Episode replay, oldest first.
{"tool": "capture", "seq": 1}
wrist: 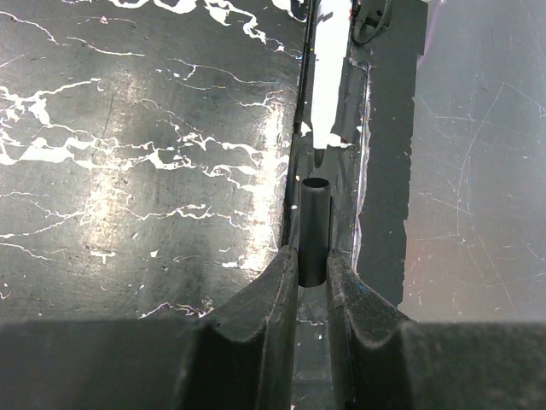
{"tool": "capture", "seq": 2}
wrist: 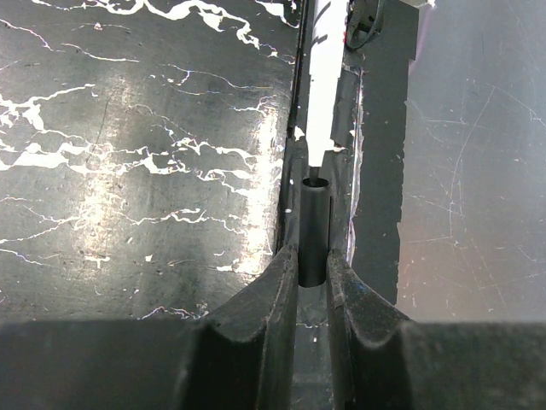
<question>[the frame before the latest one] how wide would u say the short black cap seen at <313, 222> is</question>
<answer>Approx. 1.1 cm.</answer>
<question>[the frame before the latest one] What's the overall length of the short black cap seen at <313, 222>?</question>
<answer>Approx. 4.1 cm.</answer>
